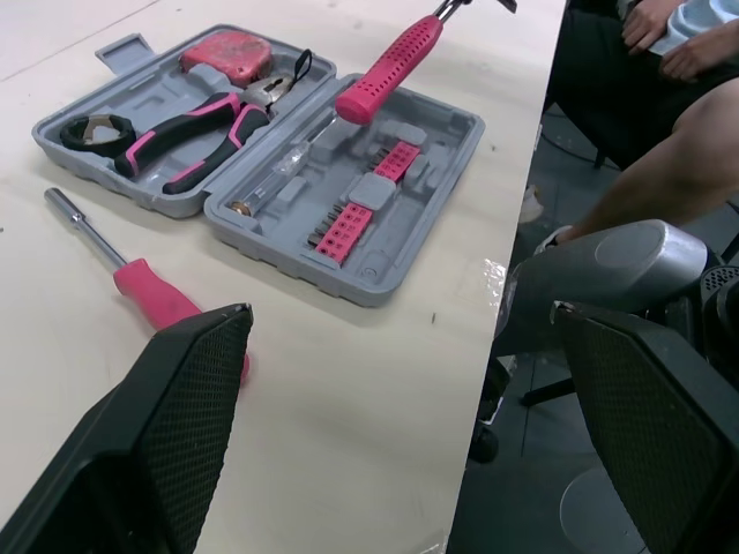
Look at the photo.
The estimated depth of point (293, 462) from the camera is 191 mm.
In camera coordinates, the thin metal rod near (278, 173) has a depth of 280 mm.
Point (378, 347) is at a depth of 228 mm.
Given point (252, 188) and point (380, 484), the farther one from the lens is point (252, 188).
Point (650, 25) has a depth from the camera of 915 mm.
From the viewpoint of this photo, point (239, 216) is 247 mm away.
